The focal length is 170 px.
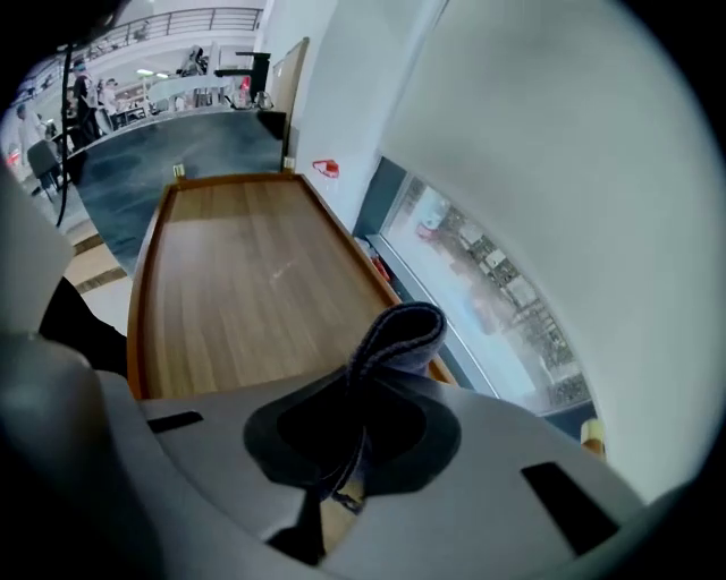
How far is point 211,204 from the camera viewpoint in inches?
8.94

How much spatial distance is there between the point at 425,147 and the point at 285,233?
1.150 feet

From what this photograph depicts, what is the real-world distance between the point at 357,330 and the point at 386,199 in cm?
54.9

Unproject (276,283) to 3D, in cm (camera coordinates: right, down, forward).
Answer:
(-10.6, -0.2, 19.9)

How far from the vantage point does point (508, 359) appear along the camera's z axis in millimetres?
518

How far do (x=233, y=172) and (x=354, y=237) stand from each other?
0.470m

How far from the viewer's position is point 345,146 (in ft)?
1.277

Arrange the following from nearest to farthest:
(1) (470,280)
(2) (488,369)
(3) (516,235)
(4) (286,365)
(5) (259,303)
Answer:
(4) (286,365) < (5) (259,303) < (3) (516,235) < (2) (488,369) < (1) (470,280)

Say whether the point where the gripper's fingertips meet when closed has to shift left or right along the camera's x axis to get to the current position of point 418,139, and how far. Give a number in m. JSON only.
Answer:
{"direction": "right", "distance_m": 0.138}

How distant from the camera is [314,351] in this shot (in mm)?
171

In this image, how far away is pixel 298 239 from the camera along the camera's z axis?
10.00 inches

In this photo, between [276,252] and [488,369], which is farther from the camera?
[488,369]

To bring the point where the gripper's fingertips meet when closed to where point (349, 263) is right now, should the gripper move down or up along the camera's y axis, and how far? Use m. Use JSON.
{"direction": "up", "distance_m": 0.087}

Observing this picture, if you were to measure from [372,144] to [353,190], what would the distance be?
0.519 ft

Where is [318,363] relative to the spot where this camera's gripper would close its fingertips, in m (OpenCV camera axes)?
(-0.038, 0.028, 0.058)

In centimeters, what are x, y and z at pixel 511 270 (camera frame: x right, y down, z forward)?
(57.3, -5.8, 52.8)

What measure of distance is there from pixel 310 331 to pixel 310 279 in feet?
0.237

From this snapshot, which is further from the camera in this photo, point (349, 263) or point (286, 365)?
point (349, 263)

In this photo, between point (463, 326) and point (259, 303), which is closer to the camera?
point (259, 303)

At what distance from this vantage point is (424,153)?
1.019 ft

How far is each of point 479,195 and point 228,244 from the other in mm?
420

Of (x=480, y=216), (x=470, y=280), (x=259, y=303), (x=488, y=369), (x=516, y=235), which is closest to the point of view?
(x=259, y=303)

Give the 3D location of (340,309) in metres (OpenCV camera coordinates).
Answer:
(-0.025, 0.031, 0.211)

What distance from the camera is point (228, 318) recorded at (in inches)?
6.04

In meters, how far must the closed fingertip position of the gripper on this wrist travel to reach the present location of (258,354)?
0.105

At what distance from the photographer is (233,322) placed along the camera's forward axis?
0.154m

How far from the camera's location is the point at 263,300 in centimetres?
18.1
